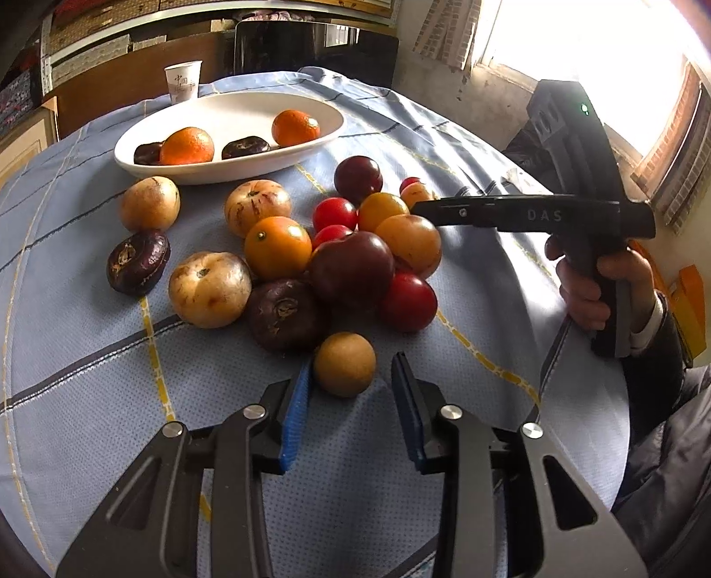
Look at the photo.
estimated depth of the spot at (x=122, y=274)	118 mm
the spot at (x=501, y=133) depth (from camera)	1147 mm
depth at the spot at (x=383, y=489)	92 mm
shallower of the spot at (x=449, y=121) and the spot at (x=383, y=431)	the spot at (x=383, y=431)
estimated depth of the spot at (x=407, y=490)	92 mm
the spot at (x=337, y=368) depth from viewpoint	109 mm
